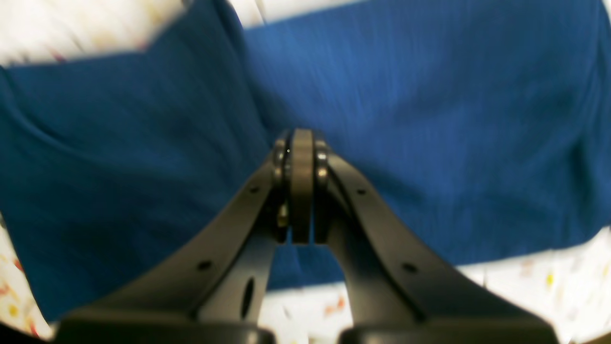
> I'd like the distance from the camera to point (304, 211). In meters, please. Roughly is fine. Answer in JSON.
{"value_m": 0.09}
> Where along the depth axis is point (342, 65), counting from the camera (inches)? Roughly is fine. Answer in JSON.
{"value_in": 7}
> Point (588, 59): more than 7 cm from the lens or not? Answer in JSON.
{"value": true}
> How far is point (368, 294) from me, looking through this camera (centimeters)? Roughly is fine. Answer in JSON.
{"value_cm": 7}
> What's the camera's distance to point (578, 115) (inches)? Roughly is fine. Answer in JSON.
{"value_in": 7}
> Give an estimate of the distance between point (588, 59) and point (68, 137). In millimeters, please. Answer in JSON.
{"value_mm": 376}
